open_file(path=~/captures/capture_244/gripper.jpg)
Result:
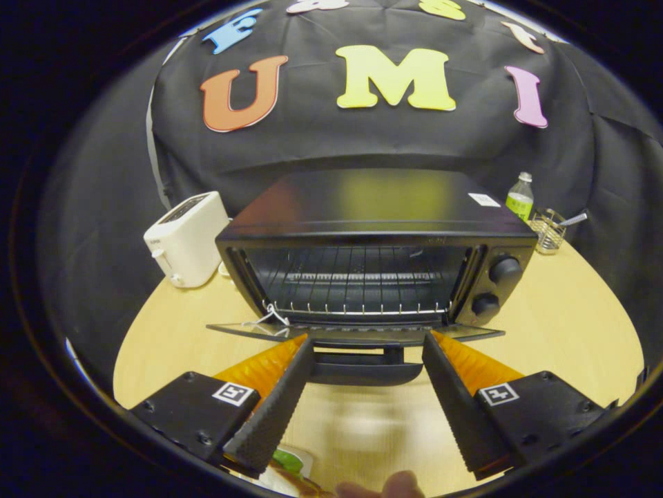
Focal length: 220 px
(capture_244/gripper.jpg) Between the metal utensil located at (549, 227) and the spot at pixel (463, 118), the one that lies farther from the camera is the spot at pixel (463, 118).
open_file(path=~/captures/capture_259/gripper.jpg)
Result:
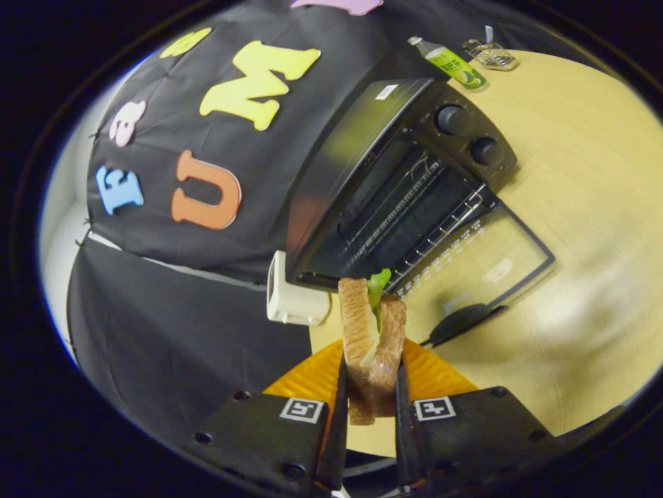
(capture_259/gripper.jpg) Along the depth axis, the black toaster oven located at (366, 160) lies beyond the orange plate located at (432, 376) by 4.5 inches.
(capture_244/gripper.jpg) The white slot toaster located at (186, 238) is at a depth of 14.1 inches.
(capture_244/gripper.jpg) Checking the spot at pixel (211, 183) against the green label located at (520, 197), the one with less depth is the green label located at (520, 197).
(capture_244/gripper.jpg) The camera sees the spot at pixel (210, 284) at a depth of 16.6 inches.
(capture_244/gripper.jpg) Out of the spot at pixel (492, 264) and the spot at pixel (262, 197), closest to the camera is the spot at pixel (492, 264).
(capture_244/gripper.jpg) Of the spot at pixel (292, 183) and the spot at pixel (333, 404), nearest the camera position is the spot at pixel (333, 404).
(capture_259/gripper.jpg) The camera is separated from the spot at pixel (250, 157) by 24.7 inches.
